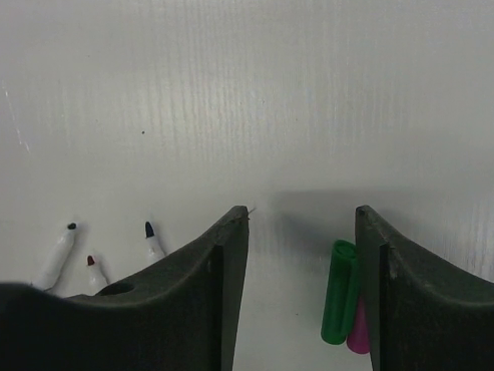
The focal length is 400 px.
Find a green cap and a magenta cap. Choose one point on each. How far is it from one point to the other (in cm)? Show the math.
Green cap: at (343, 288), depth ≈ 15.4 cm
Magenta cap: at (359, 337), depth ≈ 15.7 cm
Offset across the image ≈ 2.2 cm
Depth offset = 15.7 − 15.4 = 0.3 cm
Straight-line distance = √(offset across the image² + depth offset²) = √(2.2² + 0.3²) = 2.2 cm
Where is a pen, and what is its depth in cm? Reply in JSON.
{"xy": [49, 280], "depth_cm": 19.4}
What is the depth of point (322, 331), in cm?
16.2
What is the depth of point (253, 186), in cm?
16.4
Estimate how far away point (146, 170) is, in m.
0.17
